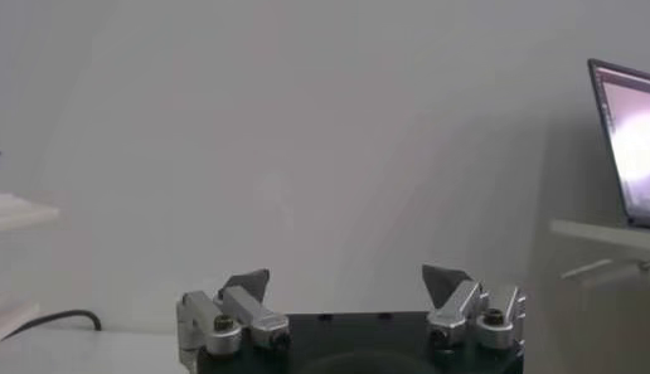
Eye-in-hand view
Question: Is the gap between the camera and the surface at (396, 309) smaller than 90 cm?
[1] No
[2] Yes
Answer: 2

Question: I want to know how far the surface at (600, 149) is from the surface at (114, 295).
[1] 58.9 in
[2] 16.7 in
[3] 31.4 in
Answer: 3

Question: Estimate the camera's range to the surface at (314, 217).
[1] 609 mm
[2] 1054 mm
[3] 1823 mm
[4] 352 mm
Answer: 1

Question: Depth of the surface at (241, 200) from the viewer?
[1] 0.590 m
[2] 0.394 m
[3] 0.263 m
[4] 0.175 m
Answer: 1

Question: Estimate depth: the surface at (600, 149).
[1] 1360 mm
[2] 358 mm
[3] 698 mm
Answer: 3

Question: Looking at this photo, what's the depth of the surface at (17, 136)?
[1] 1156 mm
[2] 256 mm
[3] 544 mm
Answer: 3

